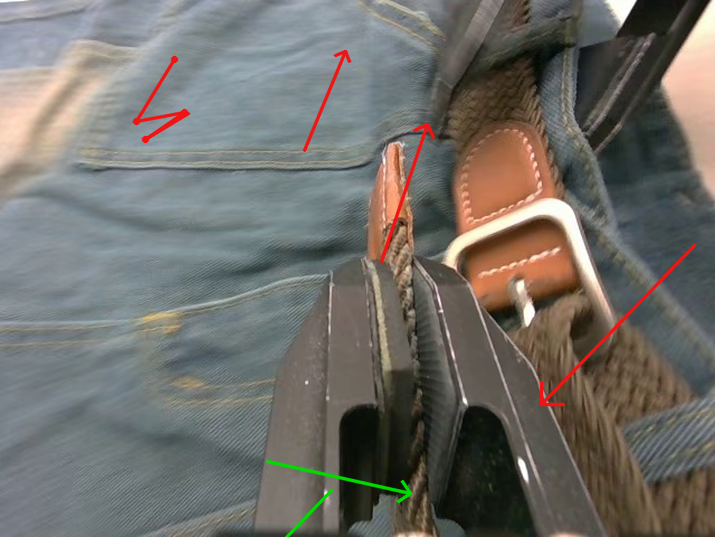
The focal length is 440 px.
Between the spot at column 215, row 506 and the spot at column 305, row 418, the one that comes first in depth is the spot at column 305, row 418.
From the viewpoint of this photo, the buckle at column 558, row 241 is 11.0 cm away.
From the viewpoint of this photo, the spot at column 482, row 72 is 14.4 cm away.
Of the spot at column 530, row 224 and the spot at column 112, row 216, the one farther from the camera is the spot at column 112, row 216.
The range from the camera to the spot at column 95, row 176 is 21.3 cm.
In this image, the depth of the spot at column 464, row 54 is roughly 14.0 cm.
